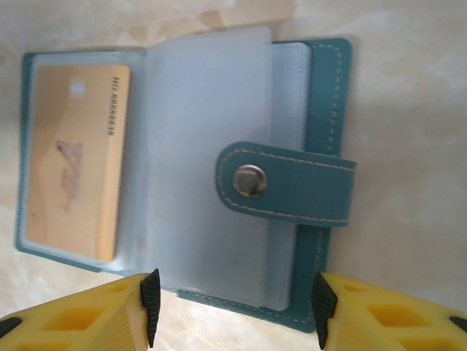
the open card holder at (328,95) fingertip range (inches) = 2.9
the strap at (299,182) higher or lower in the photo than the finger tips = higher
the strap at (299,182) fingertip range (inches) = 1.6
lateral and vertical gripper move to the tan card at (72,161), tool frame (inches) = left 2.9 / up 0.9
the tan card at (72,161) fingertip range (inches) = 3.7
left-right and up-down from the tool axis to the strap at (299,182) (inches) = right 0.8 / up 1.2
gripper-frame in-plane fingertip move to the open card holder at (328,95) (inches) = right 1.3 / up 2.1
